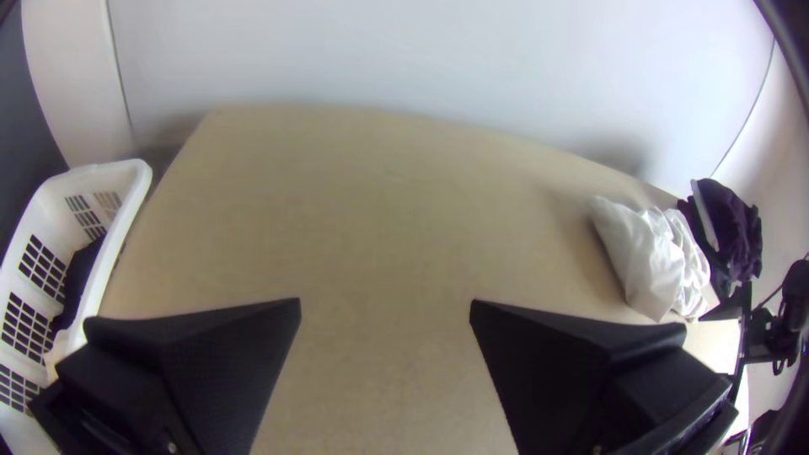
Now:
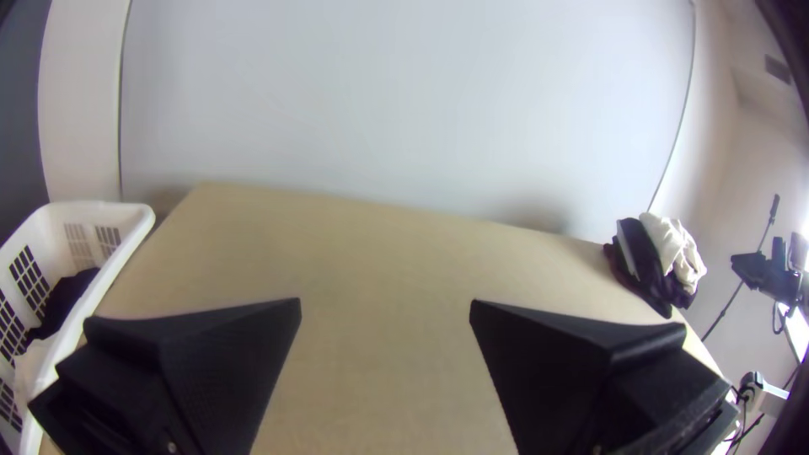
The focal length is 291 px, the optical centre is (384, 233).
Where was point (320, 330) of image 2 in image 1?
[375, 341]
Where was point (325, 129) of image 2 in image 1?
[371, 27]
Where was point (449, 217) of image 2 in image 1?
[529, 146]
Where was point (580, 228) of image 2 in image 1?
[656, 173]
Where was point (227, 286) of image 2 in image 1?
[244, 274]
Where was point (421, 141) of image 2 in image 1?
[497, 46]
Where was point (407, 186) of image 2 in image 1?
[476, 99]
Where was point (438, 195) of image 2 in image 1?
[512, 112]
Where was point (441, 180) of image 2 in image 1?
[517, 95]
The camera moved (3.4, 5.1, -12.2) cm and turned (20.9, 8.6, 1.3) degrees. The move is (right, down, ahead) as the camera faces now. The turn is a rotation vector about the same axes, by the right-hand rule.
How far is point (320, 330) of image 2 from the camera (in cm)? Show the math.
Same point in image 1: (375, 341)
Lens distortion: small
Corrected for the turn = (375, 341) rotated by (-20.9, -8.6, -1.3) degrees = (327, 493)
Shift in y = 493 - 330 = 163 px
Pixels from centre = 493 - 233 = 260 px
Depth = (focal length * move down - pixels from centre * move ahead) / shift = (291 * 5.1 - 260 * (-12.2)) / 163 = (1484.1 - (-3172)) / 163 = 4656.1 / 163 = 28.6 cm
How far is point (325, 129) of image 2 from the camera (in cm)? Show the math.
Same point in image 1: (371, 27)
Lens distortion: too large to triangulate
Estimated depth: about 58.8 cm
